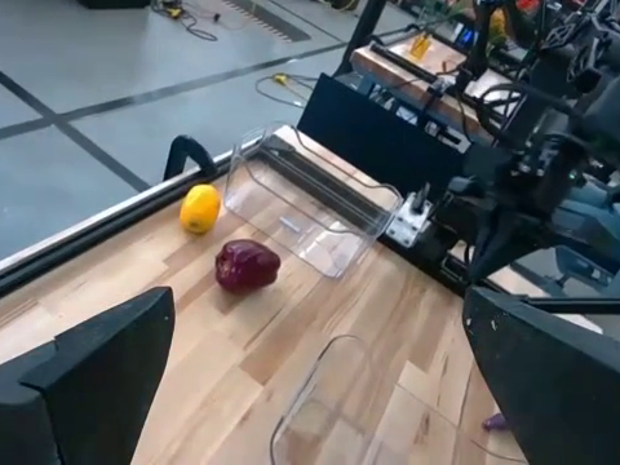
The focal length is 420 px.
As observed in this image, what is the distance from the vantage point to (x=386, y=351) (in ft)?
1.913

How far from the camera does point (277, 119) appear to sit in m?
2.811

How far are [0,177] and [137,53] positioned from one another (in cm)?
151.2

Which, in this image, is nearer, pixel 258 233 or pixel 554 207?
pixel 554 207

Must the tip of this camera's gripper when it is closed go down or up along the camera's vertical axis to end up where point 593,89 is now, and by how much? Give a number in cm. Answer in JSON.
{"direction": "up", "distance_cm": 15.3}

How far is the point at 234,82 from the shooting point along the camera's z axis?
2.963 meters

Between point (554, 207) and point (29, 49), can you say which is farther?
point (29, 49)

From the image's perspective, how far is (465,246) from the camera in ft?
2.652

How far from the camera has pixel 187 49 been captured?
3061mm

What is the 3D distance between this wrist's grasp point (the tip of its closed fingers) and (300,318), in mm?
467

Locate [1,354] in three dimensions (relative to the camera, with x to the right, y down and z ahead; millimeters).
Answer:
(-300, 119, 386)

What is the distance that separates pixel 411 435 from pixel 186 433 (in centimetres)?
26.7

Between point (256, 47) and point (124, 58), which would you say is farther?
point (256, 47)

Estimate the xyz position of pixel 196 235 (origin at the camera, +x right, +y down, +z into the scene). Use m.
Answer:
(-0.165, 0.005, 0.600)

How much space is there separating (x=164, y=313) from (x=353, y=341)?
1.646ft

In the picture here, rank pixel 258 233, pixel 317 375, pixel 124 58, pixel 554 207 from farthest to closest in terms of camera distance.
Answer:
pixel 124 58 → pixel 258 233 → pixel 317 375 → pixel 554 207

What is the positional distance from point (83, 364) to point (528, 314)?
86mm

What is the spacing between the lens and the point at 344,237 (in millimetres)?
730

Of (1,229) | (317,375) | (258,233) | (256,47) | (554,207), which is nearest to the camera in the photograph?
(554,207)

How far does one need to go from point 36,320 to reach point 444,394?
0.507m

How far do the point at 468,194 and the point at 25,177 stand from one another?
1.774m

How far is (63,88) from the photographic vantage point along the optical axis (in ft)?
7.089

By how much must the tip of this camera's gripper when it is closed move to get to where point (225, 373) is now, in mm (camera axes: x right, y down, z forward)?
(-100, 140, 356)

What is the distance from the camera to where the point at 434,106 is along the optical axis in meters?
1.596

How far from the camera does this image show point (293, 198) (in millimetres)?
758

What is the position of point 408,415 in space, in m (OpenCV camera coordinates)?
(0.122, 0.227, 0.524)

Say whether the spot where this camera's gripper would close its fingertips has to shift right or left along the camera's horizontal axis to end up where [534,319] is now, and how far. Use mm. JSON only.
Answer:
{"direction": "right", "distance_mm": 41}
